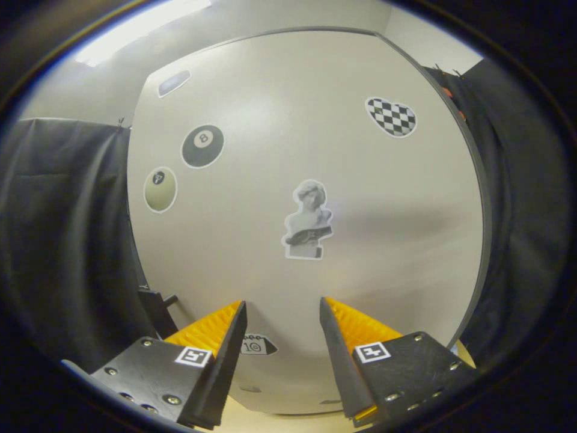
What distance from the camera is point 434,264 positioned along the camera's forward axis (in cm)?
12.4

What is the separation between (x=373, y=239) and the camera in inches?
5.05

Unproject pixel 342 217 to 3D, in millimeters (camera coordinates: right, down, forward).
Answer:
(37, 1, 130)

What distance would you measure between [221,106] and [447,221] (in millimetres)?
214

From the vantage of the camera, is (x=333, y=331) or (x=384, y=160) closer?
(x=333, y=331)

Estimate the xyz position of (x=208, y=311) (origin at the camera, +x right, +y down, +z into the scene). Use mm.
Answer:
(-67, 91, 138)

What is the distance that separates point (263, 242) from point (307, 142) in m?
0.085

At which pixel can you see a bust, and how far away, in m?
(308, 221), 0.131 m

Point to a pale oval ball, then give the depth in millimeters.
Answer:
(160,190), 138 millimeters

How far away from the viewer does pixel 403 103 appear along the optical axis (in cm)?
12.2

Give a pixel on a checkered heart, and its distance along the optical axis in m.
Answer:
(391, 116), 0.124 m

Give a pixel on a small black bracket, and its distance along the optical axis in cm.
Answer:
(157, 304), 10.9 cm

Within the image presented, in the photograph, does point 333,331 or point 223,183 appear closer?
point 333,331

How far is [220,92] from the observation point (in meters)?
0.132

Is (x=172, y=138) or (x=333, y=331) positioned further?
(x=172, y=138)

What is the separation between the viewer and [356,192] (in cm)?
12.8

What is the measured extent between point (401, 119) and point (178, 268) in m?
0.230

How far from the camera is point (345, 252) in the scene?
13.0 cm

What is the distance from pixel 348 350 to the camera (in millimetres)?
68

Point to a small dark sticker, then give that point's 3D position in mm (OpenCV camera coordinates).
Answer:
(257, 345), at (-27, 130, 137)

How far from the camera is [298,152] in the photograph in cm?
13.0

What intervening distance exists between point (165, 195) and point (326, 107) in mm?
149

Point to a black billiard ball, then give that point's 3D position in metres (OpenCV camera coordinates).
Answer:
(202, 146), at (-0.066, -0.063, 0.134)
